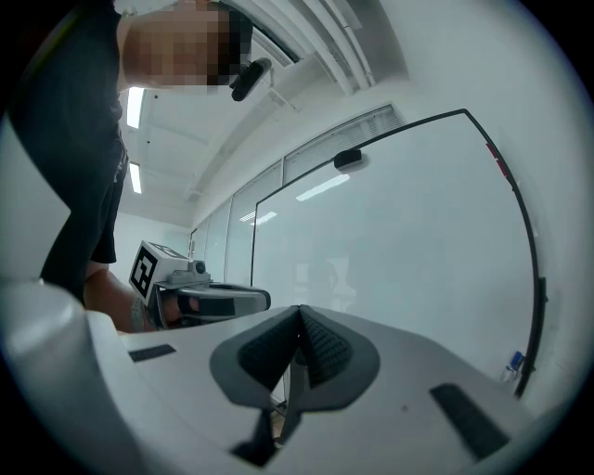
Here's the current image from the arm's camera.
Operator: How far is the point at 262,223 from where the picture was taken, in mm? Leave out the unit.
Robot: 860
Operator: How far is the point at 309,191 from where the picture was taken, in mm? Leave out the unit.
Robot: 622
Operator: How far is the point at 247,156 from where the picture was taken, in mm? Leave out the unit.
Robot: 1918
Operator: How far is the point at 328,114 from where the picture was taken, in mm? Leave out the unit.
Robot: 1040
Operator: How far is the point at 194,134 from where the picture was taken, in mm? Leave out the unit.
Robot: 1816
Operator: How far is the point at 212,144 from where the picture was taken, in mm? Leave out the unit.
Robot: 2041
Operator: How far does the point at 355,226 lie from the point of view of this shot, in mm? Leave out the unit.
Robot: 448
